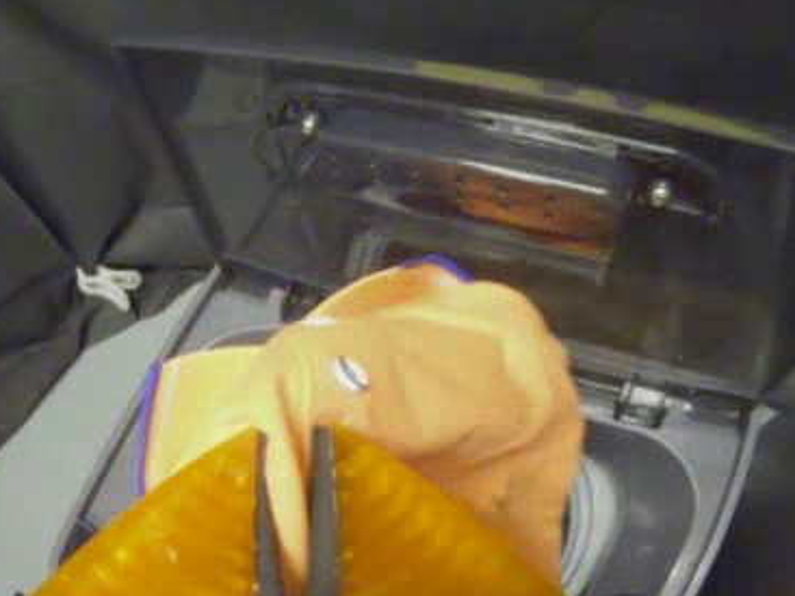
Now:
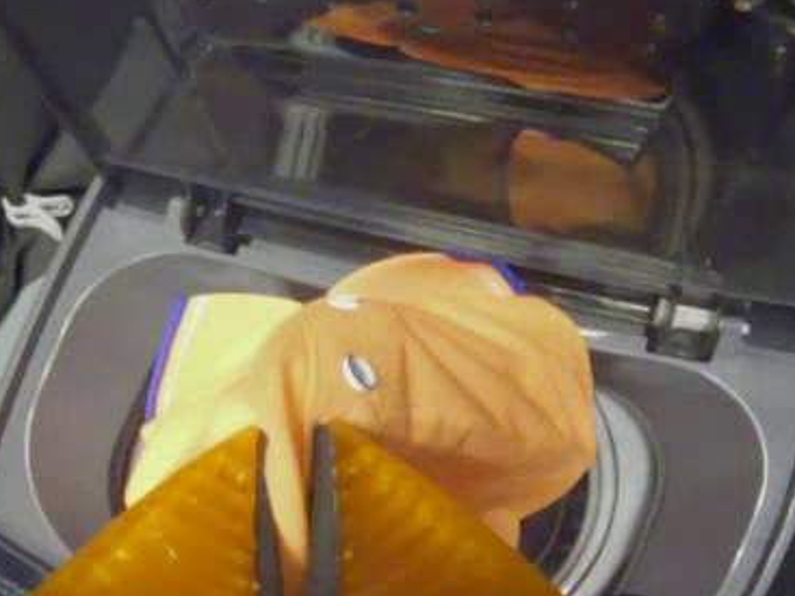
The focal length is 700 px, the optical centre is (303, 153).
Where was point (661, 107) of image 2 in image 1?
[608, 258]
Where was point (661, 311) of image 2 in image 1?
[625, 390]
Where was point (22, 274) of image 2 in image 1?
[87, 336]
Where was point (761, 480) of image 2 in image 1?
[692, 524]
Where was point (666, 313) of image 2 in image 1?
[628, 392]
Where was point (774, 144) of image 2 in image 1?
[691, 280]
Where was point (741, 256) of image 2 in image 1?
[691, 352]
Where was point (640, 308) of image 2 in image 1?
[609, 388]
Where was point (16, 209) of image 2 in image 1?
[88, 278]
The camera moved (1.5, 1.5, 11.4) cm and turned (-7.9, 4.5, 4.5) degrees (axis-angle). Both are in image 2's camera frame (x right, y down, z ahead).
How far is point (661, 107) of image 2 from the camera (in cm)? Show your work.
Match in image 1: (608, 258)
Lens distortion: too large to triangulate
Estimated depth ≈ 16.8 cm
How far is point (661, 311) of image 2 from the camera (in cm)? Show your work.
Match in image 1: (625, 390)
Lens distortion: too large to triangulate
Estimated depth ≈ 23.8 cm
